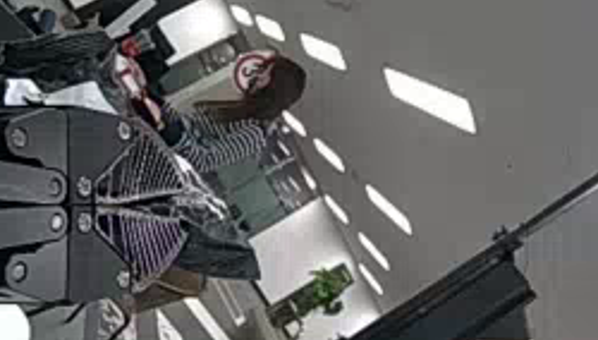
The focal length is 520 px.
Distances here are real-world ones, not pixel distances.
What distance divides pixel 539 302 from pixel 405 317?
8.548ft

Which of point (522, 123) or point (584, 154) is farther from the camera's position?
point (522, 123)

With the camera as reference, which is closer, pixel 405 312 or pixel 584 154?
pixel 405 312

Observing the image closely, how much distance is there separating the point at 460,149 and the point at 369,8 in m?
1.365

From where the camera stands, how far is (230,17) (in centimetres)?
763.8

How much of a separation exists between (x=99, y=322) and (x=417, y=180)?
3.270m

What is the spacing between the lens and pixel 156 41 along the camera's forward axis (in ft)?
8.365

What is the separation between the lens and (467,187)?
415.5 cm

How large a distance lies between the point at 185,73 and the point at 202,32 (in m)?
0.633

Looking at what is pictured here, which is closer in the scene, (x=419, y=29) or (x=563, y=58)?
(x=563, y=58)

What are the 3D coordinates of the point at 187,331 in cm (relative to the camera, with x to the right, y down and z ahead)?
(-99.2, 146.4, 472.5)

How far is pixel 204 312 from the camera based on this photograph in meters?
5.796

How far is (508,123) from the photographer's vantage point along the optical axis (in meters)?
3.116

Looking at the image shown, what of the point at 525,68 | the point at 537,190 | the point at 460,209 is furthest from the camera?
the point at 460,209

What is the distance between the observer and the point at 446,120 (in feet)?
12.924

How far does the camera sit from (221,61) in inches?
305.73

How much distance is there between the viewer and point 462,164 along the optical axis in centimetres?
404.0

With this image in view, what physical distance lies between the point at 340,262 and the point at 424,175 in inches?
121.43

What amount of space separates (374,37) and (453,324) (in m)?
3.068

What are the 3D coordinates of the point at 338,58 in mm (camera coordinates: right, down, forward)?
(421, -1139, 5403)

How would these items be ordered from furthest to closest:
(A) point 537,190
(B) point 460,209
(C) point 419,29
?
(B) point 460,209, (C) point 419,29, (A) point 537,190

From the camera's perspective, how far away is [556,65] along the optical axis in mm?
2437

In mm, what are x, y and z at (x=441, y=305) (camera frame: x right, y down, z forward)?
(547, 519, 1921)
